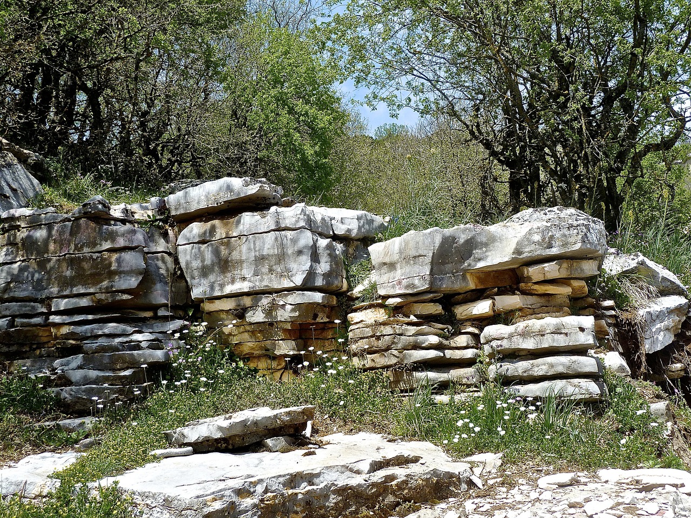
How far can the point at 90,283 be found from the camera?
634 centimetres

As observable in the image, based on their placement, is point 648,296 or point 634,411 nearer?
point 634,411

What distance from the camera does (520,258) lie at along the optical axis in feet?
19.6

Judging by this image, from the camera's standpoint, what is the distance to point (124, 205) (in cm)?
686

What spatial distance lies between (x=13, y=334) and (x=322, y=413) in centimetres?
355

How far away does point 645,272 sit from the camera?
23.6 feet

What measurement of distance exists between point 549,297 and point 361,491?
10.9 feet

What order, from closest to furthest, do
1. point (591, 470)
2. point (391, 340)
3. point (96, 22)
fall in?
point (591, 470)
point (391, 340)
point (96, 22)

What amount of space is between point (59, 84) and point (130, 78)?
46.2 inches

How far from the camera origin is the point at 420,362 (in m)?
6.12

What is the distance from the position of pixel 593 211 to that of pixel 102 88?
8572 millimetres

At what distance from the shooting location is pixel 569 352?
5.84 metres

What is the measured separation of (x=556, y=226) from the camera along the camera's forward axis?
587 cm

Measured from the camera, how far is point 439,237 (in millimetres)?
6219

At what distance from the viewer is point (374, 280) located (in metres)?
6.82

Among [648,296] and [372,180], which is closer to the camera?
[648,296]

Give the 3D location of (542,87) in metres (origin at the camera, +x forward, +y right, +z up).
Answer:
(9.26, 3.23, 2.80)

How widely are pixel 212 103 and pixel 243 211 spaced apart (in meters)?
5.40

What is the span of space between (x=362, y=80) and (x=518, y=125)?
2861 mm

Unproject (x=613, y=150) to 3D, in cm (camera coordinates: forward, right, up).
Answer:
(920, 435, 176)

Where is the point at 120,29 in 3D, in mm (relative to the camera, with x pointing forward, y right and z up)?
(9641, -3839, 3912)

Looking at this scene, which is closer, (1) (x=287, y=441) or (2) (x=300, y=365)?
(1) (x=287, y=441)

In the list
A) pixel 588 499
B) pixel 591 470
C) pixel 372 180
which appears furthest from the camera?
pixel 372 180
